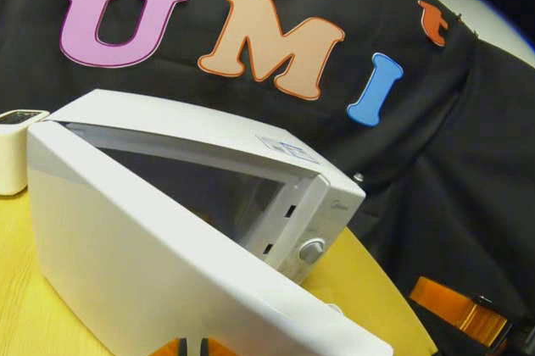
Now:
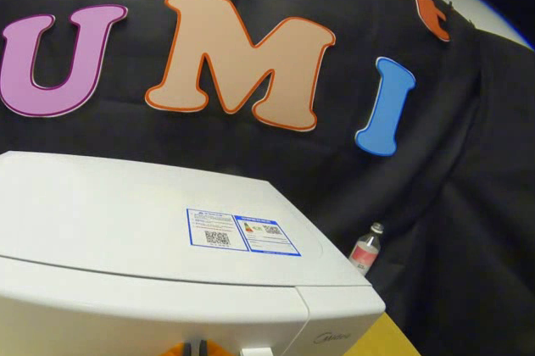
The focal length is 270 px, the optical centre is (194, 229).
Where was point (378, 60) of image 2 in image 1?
[375, 55]
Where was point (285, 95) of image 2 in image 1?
[300, 73]
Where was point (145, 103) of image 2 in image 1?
[196, 66]
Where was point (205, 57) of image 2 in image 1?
[246, 38]
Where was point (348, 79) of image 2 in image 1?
[348, 66]
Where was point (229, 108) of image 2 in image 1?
[258, 77]
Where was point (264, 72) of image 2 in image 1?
[287, 55]
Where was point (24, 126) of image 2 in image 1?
[81, 73]
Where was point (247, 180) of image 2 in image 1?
[273, 126]
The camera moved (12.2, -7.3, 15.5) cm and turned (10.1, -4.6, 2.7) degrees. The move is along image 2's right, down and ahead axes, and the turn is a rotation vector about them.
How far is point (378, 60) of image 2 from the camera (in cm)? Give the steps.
Same point in image 1: (375, 55)
Lens distortion: too large to triangulate
Depth by eye ~ 38.7 cm
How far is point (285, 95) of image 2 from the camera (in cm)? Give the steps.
Same point in image 1: (300, 73)
Lens distortion: too large to triangulate
Depth by eye ~ 44.7 cm
